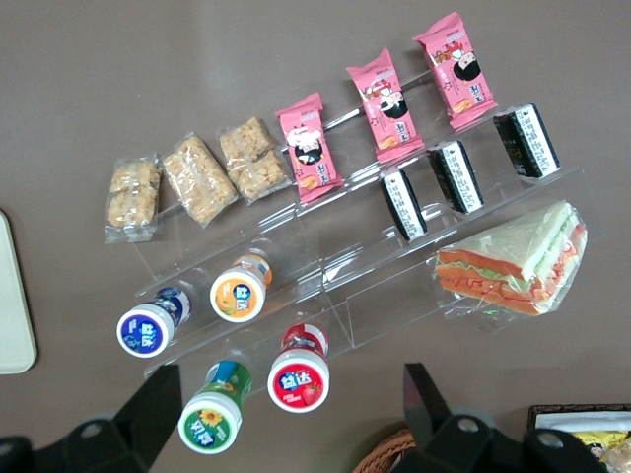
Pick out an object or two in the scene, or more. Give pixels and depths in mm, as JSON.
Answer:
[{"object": "tray", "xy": [12, 305], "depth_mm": 579}, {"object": "red-lidded canister", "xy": [299, 377], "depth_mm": 337}, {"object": "green gum", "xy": [212, 422], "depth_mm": 347}]

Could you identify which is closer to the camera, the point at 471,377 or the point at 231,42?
the point at 231,42

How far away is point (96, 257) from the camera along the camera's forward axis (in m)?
0.565

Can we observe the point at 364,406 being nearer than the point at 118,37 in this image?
No

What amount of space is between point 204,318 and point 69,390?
26.2 cm

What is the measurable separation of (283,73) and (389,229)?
10.25 inches

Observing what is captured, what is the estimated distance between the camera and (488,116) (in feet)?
1.488

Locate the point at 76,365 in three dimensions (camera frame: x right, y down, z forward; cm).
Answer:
(-38.6, 20.3, 59.6)

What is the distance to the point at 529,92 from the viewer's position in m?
0.507

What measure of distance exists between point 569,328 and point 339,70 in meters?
0.505

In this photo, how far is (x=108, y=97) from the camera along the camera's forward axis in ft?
1.723

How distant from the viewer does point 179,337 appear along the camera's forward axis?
577mm

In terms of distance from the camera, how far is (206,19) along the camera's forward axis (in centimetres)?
50.4

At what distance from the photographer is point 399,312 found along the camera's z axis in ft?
1.858

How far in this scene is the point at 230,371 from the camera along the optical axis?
407 millimetres

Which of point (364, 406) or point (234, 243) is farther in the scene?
point (364, 406)

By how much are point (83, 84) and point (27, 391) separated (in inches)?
19.34

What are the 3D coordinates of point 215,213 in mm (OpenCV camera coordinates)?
(-138, -31, 502)
